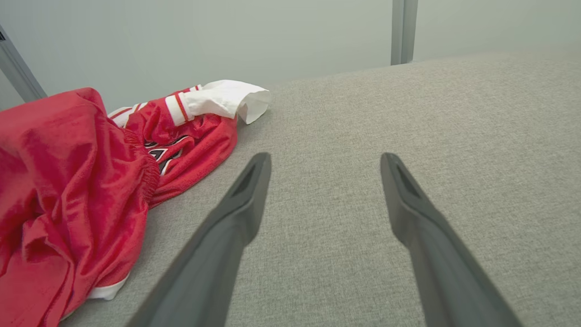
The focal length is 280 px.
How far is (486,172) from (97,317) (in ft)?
1.018

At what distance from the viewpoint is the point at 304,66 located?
0.704 m

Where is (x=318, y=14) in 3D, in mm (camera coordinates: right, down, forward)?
(66, -351, 618)

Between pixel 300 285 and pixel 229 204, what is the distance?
121 millimetres

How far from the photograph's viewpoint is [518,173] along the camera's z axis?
207 mm

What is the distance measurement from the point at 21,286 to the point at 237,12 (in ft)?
1.937

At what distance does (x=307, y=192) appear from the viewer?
236 millimetres

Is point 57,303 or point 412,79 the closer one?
point 57,303

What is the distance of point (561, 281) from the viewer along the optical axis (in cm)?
15.0

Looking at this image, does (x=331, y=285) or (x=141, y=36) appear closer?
(x=331, y=285)

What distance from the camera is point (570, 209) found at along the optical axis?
0.581ft

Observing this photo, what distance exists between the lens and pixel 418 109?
0.296m

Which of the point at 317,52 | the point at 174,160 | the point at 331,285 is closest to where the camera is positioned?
the point at 331,285

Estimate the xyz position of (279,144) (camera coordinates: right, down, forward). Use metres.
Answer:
(-0.011, -0.021, 0.294)

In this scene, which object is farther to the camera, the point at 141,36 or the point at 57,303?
the point at 141,36

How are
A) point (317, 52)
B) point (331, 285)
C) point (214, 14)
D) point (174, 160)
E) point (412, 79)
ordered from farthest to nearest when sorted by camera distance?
point (317, 52)
point (214, 14)
point (412, 79)
point (174, 160)
point (331, 285)

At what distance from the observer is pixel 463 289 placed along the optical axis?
0.059m

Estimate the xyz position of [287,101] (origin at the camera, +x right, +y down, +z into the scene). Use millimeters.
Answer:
(-3, -85, 368)

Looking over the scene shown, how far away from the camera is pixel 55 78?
0.672m

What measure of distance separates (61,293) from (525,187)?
342 mm

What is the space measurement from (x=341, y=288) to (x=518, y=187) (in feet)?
0.528

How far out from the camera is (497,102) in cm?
28.1
